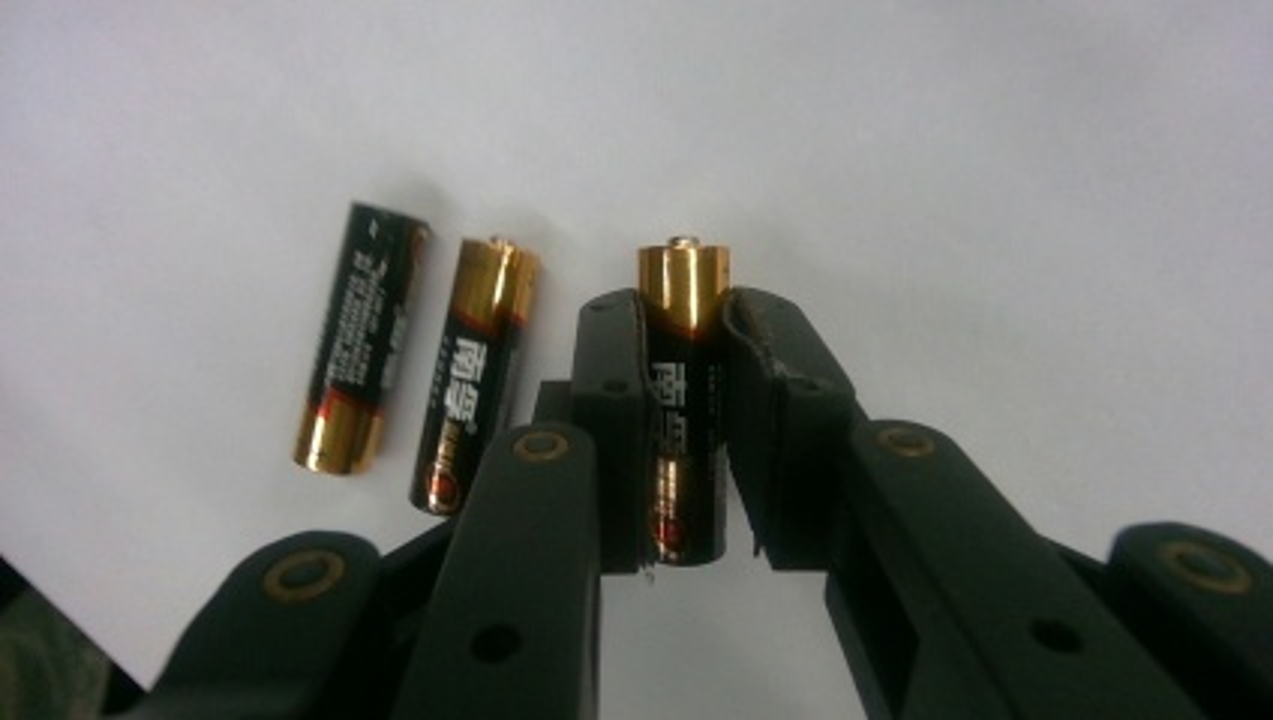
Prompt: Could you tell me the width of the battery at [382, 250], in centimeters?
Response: 1.3cm

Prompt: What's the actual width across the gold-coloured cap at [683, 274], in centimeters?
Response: 1.2cm

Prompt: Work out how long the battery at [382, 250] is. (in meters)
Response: 0.048m

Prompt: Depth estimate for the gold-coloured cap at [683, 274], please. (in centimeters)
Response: 8.8cm

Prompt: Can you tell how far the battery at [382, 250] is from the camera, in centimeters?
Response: 11.5cm

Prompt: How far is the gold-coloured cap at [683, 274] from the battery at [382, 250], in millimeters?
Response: 58mm

